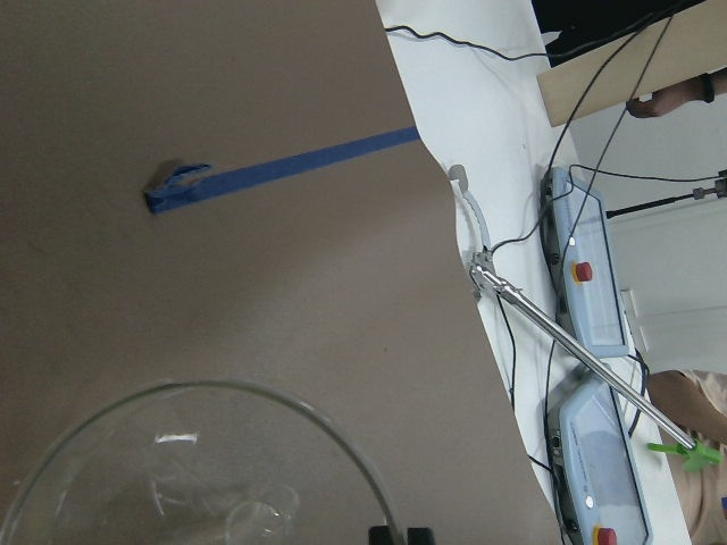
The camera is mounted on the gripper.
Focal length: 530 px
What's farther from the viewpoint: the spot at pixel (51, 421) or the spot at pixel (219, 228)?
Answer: the spot at pixel (219, 228)
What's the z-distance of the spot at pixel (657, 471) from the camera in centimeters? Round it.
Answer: 101 cm
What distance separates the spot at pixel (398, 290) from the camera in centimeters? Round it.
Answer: 34 cm
